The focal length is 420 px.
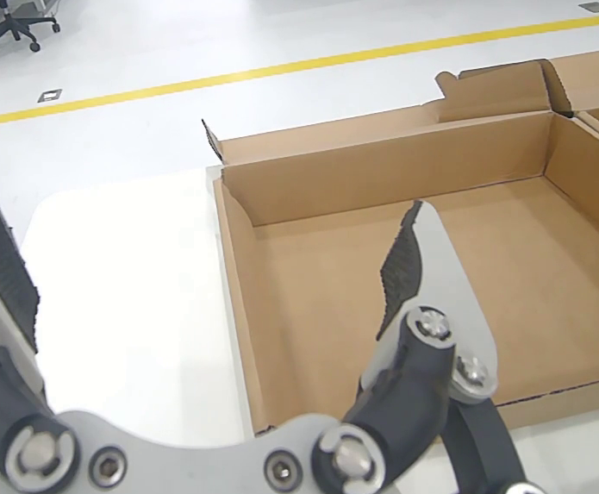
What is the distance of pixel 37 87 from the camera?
79.65 inches

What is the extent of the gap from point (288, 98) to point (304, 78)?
0.18 meters

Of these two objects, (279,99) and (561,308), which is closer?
(561,308)

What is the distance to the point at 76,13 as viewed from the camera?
2.73 meters

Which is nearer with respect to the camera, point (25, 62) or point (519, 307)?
point (519, 307)

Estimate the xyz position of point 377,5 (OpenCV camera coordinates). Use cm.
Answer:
(49.3, -146.1, 248.5)

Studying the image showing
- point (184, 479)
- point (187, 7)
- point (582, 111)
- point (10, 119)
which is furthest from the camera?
point (187, 7)

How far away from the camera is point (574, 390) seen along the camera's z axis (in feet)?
0.87

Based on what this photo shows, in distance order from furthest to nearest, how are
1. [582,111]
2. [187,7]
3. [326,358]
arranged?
[187,7], [582,111], [326,358]

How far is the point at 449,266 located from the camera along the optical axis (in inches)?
4.34

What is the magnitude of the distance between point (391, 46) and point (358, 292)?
211.6 centimetres

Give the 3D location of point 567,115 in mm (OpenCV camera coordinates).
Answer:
(244, -122, 419)

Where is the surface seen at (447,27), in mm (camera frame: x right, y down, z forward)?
(798, -1168, 2264)

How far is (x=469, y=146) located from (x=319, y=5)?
2.55 meters

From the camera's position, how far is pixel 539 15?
2.33 meters

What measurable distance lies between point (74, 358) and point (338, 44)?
223.4 cm

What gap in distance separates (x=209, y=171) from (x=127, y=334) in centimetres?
20.1

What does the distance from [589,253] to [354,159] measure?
198mm

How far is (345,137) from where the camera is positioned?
1.965ft

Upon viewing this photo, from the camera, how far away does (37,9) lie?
265.3cm

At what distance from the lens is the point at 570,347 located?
0.33 m

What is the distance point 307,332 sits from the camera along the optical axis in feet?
1.10

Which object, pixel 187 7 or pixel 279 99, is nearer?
pixel 279 99
